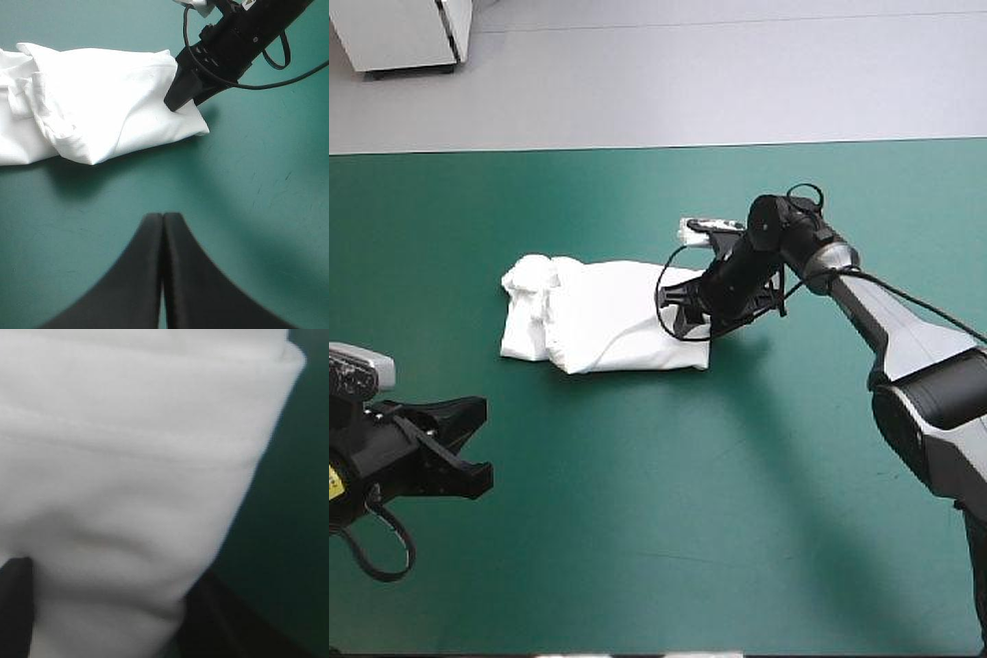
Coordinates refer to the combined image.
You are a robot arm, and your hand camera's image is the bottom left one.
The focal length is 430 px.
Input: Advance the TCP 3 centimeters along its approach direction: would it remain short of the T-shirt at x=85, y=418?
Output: nope
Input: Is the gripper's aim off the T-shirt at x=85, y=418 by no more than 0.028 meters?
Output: nope
